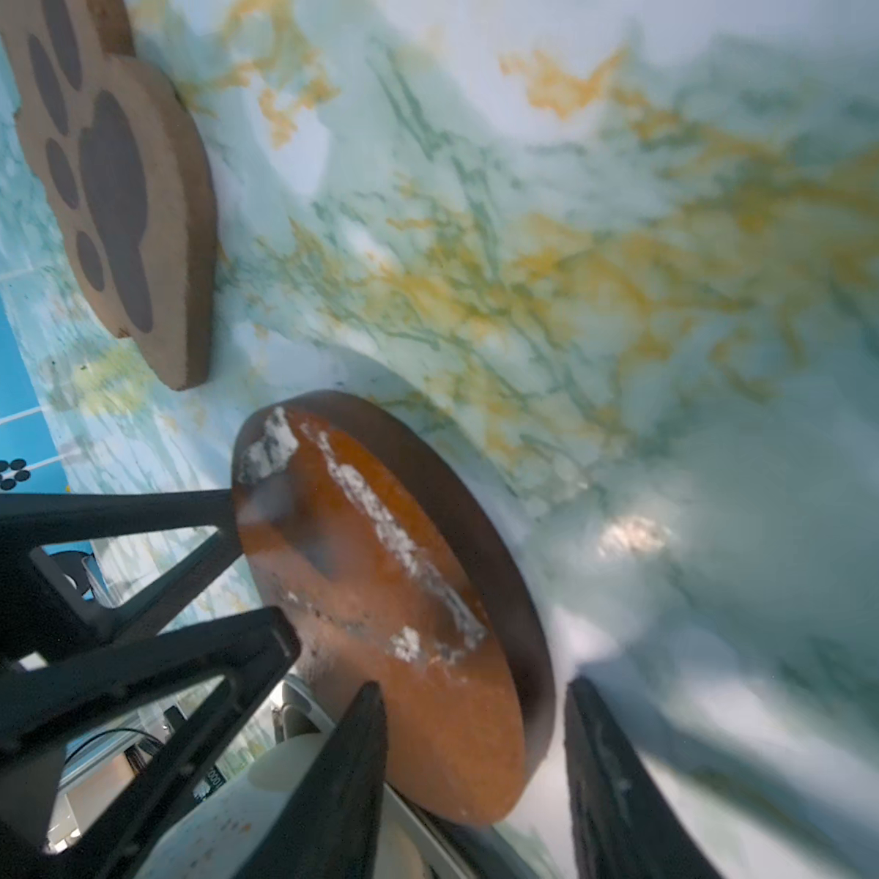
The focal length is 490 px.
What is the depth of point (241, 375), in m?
0.14
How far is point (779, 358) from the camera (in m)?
0.06
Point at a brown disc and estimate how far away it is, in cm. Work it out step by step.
Position in the image: (378, 554)
Opposite edges: (300, 396), (501, 817)
Size in pixels = √((501 − 300)² + (817 − 396)²) = 467 px
Actual size ≈ 9.8 cm
Depth = focal length × actual size ÷ size in pixels = 490 × 9.8 ÷ 467 = 10.3 cm
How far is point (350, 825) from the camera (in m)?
0.07
